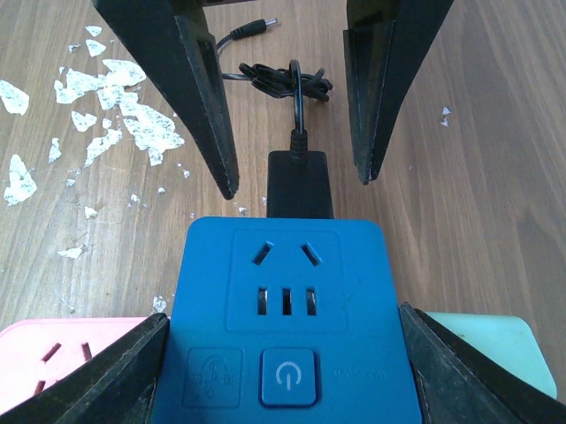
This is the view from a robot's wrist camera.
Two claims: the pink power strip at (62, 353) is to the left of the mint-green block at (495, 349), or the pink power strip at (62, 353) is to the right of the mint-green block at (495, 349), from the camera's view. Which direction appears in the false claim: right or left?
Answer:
Right.
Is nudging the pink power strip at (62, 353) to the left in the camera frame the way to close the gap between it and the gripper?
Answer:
No.
